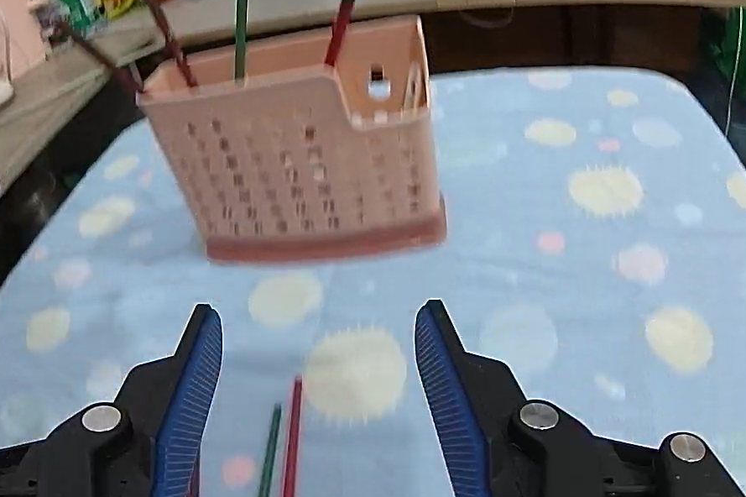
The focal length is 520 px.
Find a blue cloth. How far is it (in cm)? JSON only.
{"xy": [615, 256], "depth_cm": 31.0}
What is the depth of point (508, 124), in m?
0.462
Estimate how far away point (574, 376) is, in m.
0.253
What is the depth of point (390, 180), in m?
0.336
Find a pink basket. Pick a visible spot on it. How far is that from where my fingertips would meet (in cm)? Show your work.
Where the fingertips would meet: pixel (322, 333), depth ≈ 12.9 cm
Pink basket: pixel (298, 161), depth ≈ 33.1 cm
Ahead = object depth - fingertip depth = 33.1 - 12.9 = 20.2 cm
Right of the fingertips ≈ -1.4 cm
Down from the fingertips ≈ -5.4 cm
Total distance = √(ahead² + right² + down²) = √(20.2² + (-1.4)² + (-5.4)²) = 21.0 cm
